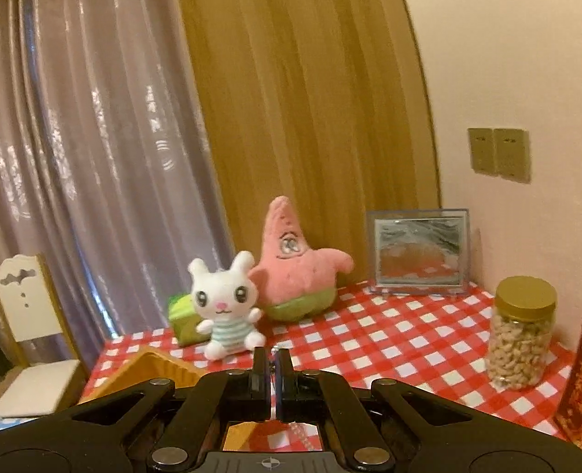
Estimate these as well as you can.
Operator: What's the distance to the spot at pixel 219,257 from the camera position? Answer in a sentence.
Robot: The depth at the spot at pixel 219,257 is 162.6cm.
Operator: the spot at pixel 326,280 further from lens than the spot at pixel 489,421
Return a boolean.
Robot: true
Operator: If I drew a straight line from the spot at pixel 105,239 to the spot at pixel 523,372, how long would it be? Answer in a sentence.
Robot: The spot at pixel 523,372 lies at a distance from the spot at pixel 105,239 of about 169.9cm.
